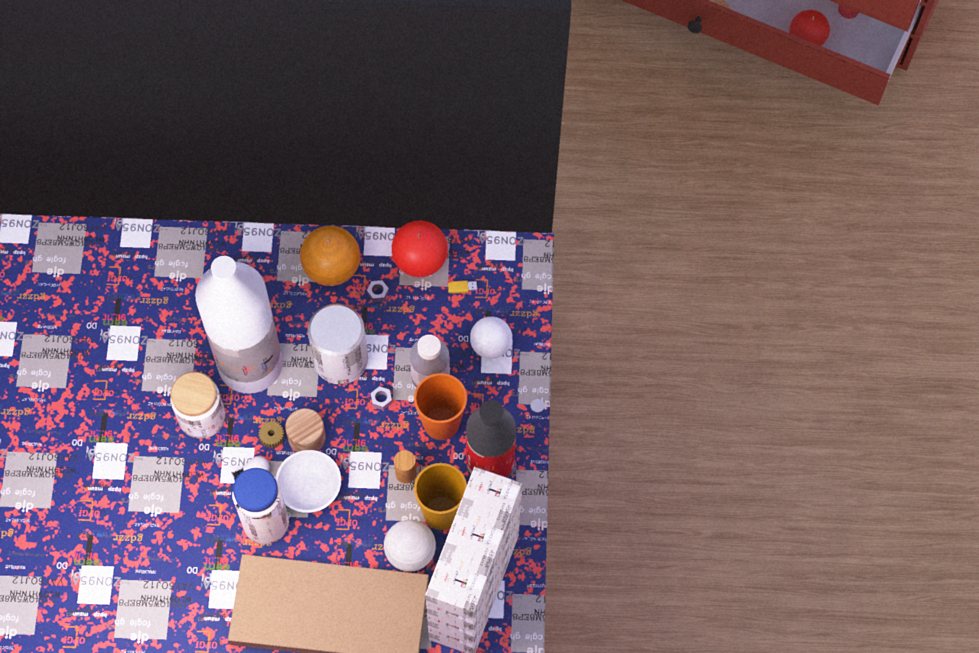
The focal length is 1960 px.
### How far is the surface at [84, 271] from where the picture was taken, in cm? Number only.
271

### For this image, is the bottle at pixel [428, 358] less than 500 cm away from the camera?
Yep.

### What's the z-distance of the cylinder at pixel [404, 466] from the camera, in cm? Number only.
254

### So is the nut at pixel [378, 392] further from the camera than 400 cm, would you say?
Nope.

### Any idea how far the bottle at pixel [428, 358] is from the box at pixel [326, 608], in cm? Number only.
35

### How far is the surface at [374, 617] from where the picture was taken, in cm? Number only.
249

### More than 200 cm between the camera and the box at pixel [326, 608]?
Yep.

